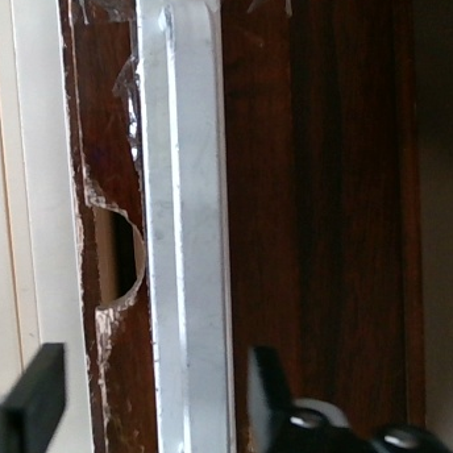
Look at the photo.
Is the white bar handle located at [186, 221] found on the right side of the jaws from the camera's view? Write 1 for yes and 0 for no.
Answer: 1
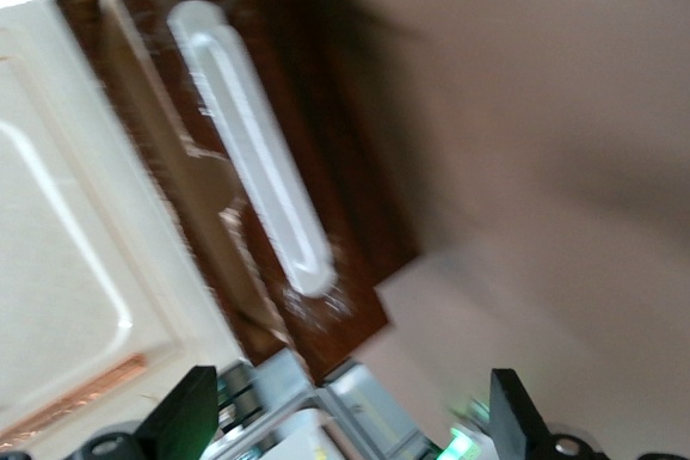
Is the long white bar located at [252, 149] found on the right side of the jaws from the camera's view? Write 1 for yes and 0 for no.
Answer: 0
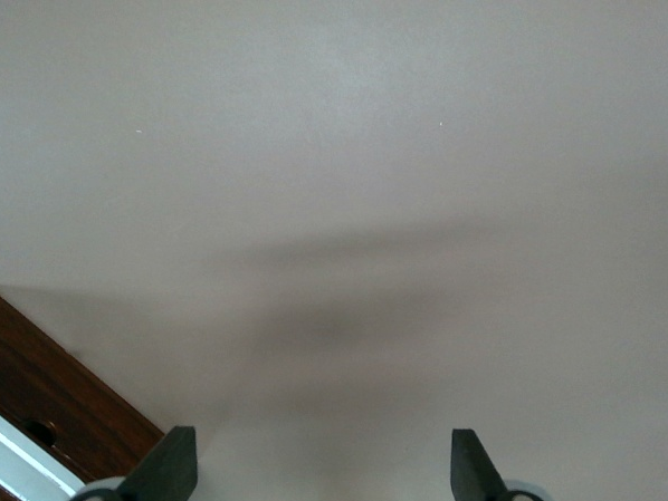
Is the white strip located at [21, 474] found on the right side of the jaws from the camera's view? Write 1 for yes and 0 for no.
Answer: 0
